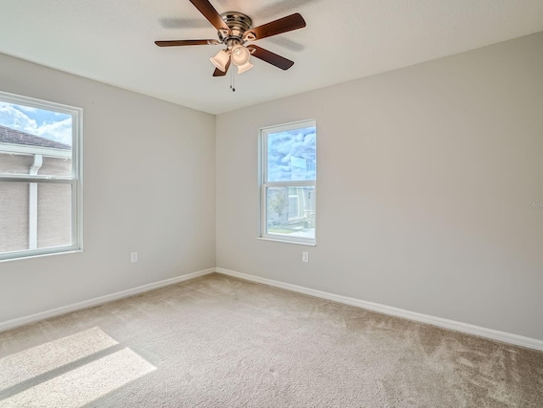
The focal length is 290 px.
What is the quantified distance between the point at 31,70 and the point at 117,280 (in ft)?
7.44

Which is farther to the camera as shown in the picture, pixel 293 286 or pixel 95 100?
pixel 293 286

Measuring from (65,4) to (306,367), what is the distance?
2909 millimetres

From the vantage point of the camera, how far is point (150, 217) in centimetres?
364

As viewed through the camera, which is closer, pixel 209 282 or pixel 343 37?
pixel 343 37

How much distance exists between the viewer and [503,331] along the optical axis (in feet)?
8.09

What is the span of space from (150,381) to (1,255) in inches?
74.7

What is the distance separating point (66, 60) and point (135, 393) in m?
2.81

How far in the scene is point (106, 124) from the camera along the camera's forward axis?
10.4ft

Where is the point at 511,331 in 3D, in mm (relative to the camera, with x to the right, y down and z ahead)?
(1939, 1026, 2433)

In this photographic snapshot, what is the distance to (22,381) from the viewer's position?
1808 mm

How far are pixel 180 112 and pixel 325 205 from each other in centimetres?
233

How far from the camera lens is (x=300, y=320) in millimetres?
2806

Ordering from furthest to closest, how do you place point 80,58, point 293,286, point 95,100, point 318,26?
point 293,286
point 95,100
point 80,58
point 318,26

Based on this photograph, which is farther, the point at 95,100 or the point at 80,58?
the point at 95,100

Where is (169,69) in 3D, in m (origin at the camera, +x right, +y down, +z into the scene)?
(-1.00, -1.31, 2.81)

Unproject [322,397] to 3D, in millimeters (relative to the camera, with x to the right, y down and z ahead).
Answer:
(298, 1150, 1748)

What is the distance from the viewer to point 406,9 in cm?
197

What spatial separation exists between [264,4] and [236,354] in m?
2.46

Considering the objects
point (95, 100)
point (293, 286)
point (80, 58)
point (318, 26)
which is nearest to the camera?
point (318, 26)

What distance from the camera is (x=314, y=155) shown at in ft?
11.6

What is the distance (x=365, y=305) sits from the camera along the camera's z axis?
3.11 m

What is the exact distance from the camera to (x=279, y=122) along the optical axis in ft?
12.3
